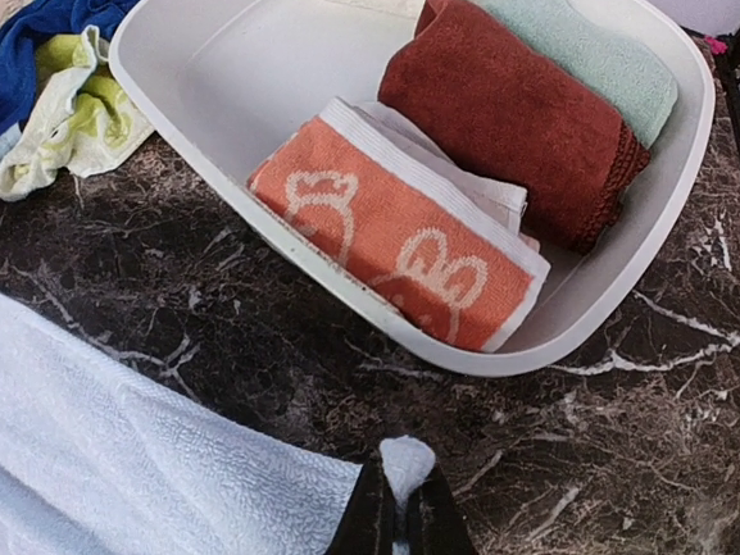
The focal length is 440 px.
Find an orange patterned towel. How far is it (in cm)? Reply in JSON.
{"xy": [391, 221], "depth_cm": 19.0}
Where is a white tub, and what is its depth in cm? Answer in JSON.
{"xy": [228, 58], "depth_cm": 30.5}
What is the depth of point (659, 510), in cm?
20.6
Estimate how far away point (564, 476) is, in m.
0.218
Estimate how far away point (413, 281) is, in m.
0.187
